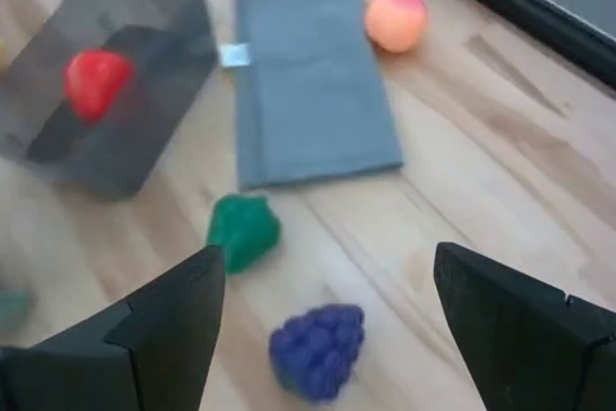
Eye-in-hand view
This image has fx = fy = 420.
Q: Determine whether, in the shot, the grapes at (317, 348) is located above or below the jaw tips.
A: below
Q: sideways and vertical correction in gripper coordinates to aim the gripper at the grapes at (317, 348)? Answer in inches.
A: right by 0.1 inches and down by 4.2 inches
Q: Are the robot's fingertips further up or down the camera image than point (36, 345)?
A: up
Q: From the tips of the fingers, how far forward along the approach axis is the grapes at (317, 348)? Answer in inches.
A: 3.4 inches
